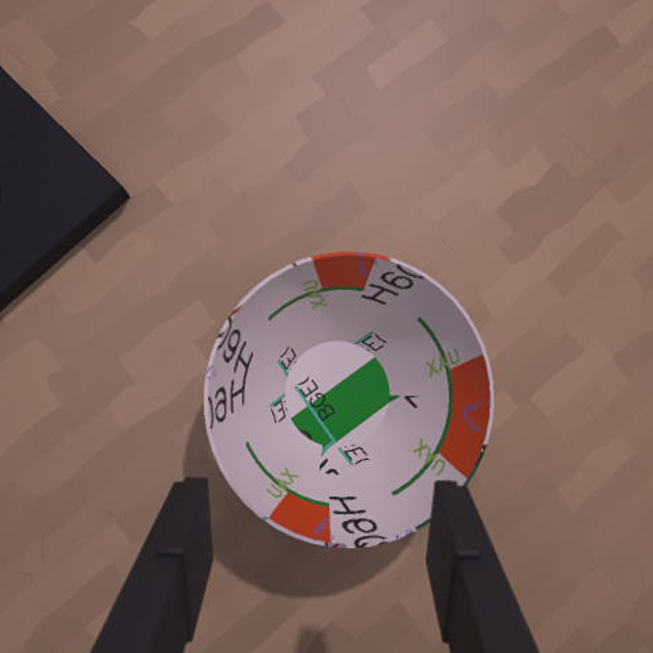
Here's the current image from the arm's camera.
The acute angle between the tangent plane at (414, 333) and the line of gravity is 36 deg.
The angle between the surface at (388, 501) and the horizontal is 57 deg.
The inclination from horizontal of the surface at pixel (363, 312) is 53 deg.
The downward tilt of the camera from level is 81 deg.
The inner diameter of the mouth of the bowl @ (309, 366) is 0.085 m.
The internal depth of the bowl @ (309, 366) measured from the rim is 0.035 m.
